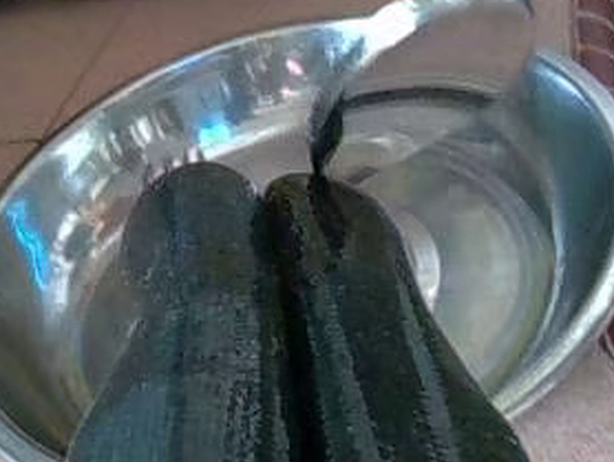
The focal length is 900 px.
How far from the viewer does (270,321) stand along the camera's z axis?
7.2 centimetres

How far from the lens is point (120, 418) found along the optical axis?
0.206 feet

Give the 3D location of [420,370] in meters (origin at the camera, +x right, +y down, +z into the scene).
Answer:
(0.008, 0.010, 0.067)

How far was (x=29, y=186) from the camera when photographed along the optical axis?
23.8cm

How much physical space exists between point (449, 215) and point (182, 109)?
84mm

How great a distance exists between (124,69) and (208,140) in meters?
0.093

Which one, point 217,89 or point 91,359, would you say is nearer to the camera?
point 91,359

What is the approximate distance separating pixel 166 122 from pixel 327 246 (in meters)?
0.182

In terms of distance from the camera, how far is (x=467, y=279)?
214 mm

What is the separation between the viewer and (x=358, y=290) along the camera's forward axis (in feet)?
0.245

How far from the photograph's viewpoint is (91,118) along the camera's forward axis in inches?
9.84

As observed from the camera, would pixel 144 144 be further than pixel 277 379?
Yes

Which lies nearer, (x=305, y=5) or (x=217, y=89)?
(x=217, y=89)

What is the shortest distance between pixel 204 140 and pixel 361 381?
198mm

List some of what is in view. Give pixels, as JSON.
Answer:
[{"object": "fork", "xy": [422, 14]}]

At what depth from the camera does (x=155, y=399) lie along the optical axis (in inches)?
2.47

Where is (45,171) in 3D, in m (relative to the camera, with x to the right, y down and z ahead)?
(-0.073, -0.016, 0.240)

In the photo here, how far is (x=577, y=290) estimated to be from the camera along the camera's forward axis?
18.2cm
